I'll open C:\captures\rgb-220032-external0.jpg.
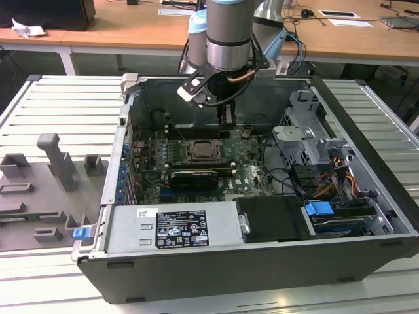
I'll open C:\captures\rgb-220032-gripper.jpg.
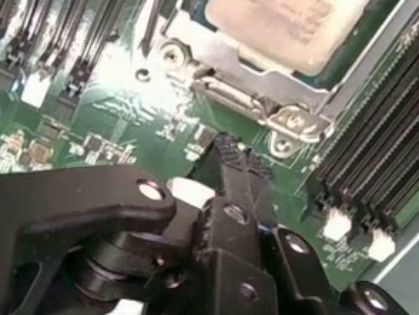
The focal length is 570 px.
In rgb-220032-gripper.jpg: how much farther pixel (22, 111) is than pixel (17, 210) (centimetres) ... 11
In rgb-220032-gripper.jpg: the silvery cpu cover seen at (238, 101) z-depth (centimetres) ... 19
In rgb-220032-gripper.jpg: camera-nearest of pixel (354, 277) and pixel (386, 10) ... pixel (386, 10)
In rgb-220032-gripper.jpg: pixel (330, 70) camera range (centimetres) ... 19
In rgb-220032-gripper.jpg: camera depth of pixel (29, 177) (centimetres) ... 10
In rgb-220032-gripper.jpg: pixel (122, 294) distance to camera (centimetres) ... 11
